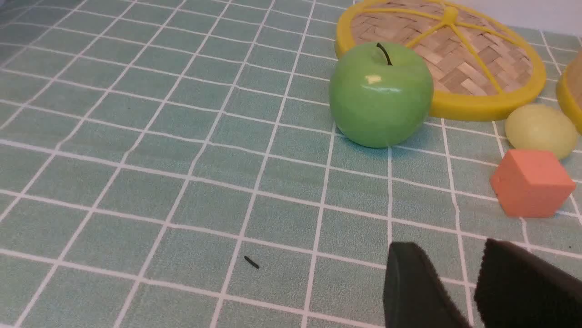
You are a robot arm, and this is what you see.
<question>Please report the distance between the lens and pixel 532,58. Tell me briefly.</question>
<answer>That's 431 millimetres.</answer>
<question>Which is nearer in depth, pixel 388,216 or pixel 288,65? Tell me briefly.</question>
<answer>The closer one is pixel 388,216.</answer>
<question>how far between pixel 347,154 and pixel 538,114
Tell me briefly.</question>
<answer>I get 162 millimetres.</answer>
